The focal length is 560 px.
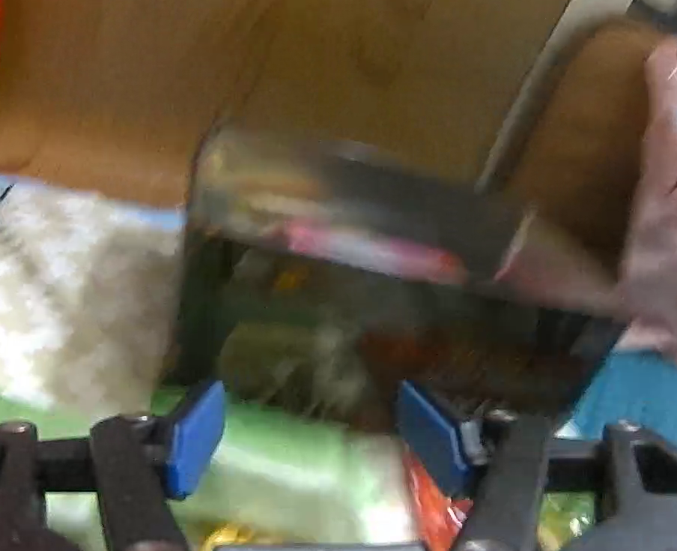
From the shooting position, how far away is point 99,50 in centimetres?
31.8

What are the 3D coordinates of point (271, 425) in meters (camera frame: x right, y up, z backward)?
(-0.023, -0.052, -0.187)

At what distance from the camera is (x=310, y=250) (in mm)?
187

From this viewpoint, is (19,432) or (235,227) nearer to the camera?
(19,432)

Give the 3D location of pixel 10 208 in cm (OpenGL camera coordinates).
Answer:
(-18.8, 3.8, -27.8)

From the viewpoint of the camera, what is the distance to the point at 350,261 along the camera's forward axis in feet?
0.627

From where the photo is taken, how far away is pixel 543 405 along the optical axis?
252mm

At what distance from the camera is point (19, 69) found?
0.310 metres

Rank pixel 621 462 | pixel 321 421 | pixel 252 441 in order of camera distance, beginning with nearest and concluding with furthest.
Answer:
pixel 621 462, pixel 252 441, pixel 321 421

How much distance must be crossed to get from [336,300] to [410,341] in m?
0.037

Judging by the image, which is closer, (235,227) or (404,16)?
(235,227)

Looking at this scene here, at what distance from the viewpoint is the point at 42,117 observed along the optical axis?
1.098 ft

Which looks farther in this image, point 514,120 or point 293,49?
point 514,120

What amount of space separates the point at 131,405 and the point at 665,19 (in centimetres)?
46.2

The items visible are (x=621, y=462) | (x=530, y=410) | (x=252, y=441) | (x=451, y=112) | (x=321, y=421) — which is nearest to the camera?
(x=621, y=462)

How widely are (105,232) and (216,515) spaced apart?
189 millimetres

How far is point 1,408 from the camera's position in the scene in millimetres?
155

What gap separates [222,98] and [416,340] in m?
0.227

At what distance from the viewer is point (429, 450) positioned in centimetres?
11.3

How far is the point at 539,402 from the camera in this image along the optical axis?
0.251 metres

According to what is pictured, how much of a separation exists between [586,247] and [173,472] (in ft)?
1.447

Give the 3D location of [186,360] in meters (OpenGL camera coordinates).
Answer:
(-0.057, -0.032, -0.202)

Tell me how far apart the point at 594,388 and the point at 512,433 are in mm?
267
